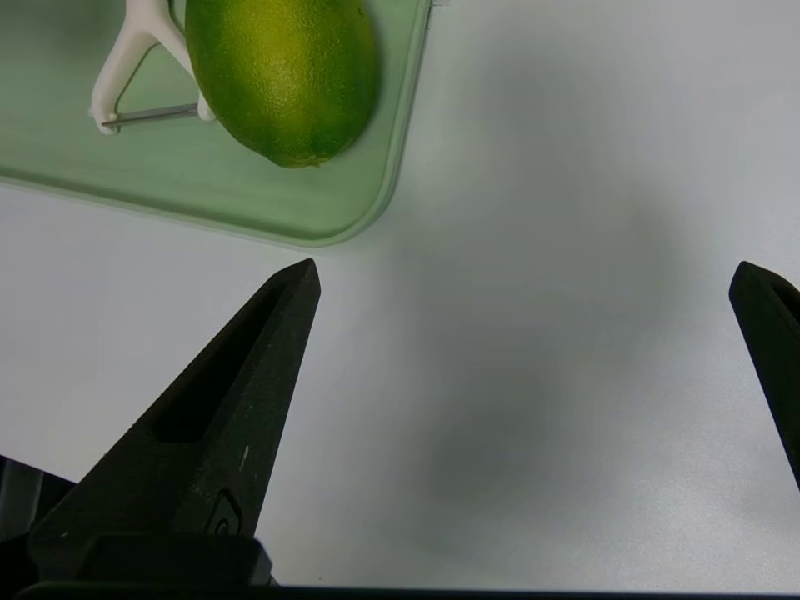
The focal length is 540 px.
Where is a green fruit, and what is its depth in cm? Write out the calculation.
Position in the image: (284, 61)
Edge pixels: (198, 83), (377, 83)
Size in pixels = 377 − 198 = 179 px
Physical size ≈ 6.3 cm
Distance from the camera = focal length × physical size / size in pixels = 540 × 6.3 / 179 = 19.0 cm
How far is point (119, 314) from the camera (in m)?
0.265
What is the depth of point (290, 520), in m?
0.243
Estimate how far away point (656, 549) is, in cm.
20.5
